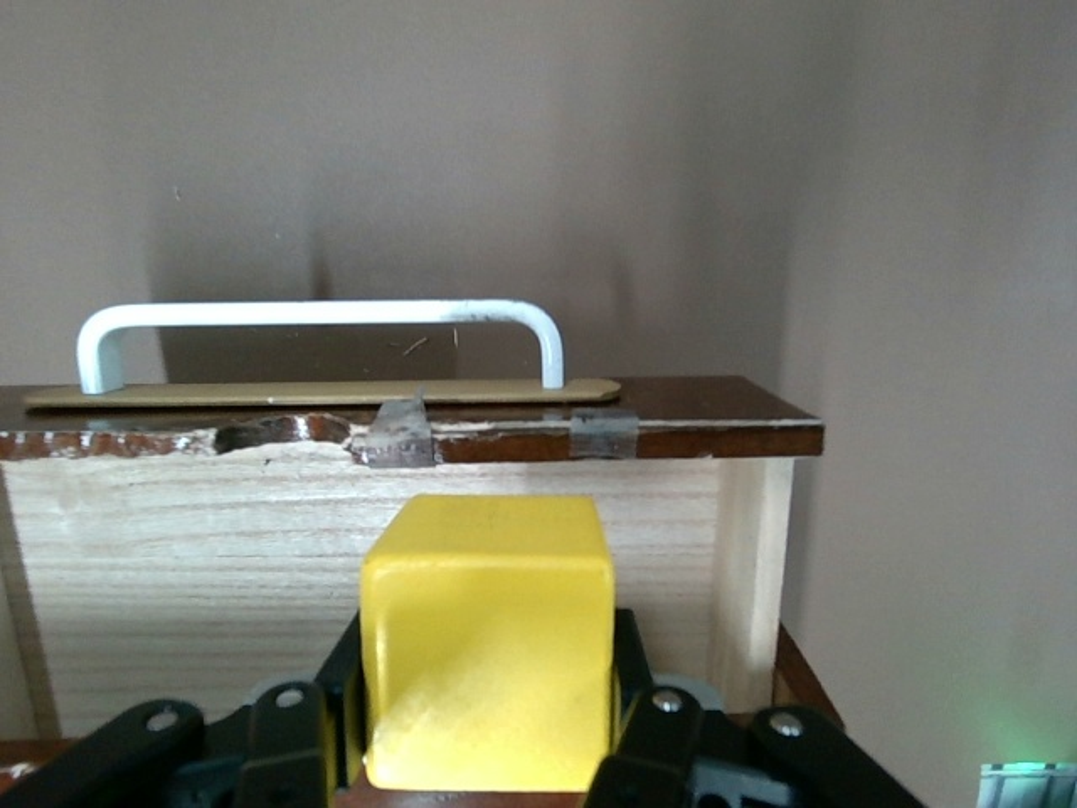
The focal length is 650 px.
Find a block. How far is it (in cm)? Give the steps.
Pixel: (483, 590)
Edge pixels: (362, 643), (611, 643)
Apparent span = 611 - 362 = 249 px
Actual span ≈ 4.9 cm
Depth = focal length * actual span / apparent span = 650 * 4.9 / 249 = 12.8 cm
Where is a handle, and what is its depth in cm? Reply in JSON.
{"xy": [98, 337], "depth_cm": 22.2}
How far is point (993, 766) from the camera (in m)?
0.469
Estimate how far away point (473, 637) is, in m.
0.126
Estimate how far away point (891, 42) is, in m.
0.335
